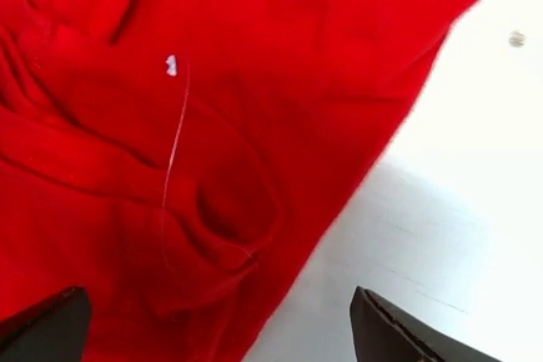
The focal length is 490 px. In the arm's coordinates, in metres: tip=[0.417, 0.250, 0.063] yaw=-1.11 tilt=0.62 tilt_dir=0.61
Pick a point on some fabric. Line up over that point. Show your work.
Fabric: pixel (13, 102)
Where the gripper would land: (233, 261)
Error right in the image ≈ -0.081 m
Error up in the image ≈ 0.058 m
Image right, in the arm's axes = (cos(yaw), sin(yaw)) = (cos(-1.11), sin(-1.11)) = (0.445, -0.896)
Image up, in the arm's axes = (-sin(yaw), cos(yaw)) = (0.896, 0.445)
Move = error right × image right + error up × image up = -0.081 × (0.445, -0.896) + 0.058 × (0.896, 0.445) = (0.016, 0.098) m
Goal = tip + move = (0.417, 0.250) + (0.016, 0.098) = (0.433, 0.348) m
Distance to move = √(0.016² + 0.098²) = 0.099 m
Lined up to begin with (within 0.02 m)? 0.099 ≥ 0.02, so no
